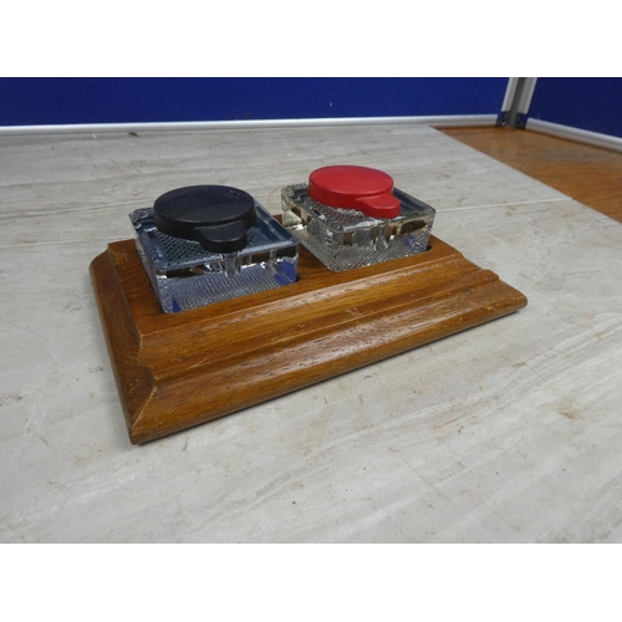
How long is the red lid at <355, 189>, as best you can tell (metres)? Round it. Somewhere around 0.05 metres.
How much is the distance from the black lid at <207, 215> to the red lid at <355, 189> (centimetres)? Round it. Somewhere around 9 centimetres.
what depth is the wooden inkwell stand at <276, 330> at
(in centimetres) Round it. Approximately 38 centimetres.
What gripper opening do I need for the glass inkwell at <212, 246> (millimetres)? I'd estimate 84 millimetres.
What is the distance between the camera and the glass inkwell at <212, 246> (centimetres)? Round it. It's roughly 37 centimetres from the lens.
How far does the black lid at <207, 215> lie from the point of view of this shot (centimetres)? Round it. Estimated at 37 centimetres.
